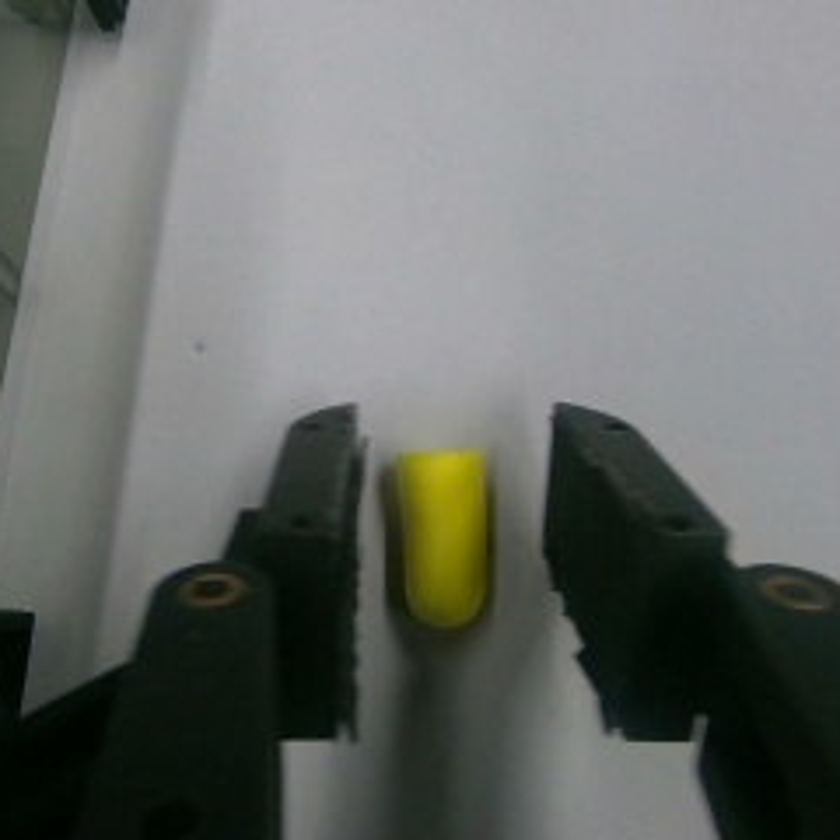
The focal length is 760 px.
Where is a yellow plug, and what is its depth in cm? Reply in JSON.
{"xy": [442, 533], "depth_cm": 10.5}
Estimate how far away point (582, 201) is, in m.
0.130
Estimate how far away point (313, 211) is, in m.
0.126
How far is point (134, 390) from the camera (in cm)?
11.7
